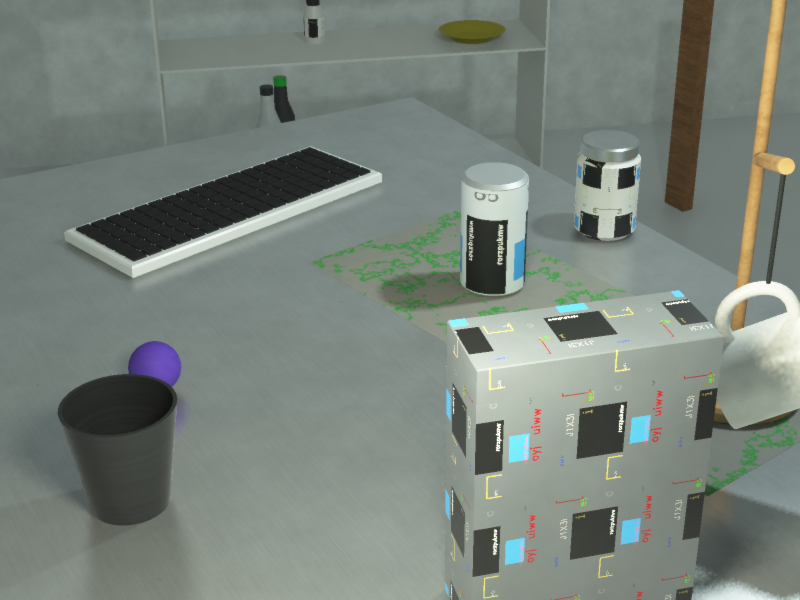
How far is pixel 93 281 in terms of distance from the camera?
1.33 metres

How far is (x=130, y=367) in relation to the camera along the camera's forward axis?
3.657ft

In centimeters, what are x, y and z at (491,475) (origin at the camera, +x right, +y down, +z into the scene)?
(5.6, 10.7, 78.4)

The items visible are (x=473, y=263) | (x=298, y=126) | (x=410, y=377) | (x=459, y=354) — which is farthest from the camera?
(x=298, y=126)

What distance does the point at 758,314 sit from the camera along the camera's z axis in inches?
49.24

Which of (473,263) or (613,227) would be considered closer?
(473,263)

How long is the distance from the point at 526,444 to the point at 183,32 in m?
3.18

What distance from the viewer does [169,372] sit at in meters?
1.11

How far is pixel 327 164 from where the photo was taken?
1.56 metres

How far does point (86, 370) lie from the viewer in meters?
1.17

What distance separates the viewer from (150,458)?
0.94 metres

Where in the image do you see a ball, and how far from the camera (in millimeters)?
[156, 362], 1107 millimeters

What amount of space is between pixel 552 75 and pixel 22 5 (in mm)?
1596

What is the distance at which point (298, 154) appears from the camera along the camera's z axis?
1.59m

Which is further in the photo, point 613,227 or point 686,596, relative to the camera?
point 613,227

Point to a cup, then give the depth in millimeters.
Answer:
[126,461], 931 millimeters

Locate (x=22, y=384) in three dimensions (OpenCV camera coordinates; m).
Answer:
(-0.338, 0.076, 1.149)

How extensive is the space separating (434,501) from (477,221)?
0.35 metres

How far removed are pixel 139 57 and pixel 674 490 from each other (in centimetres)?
319.7
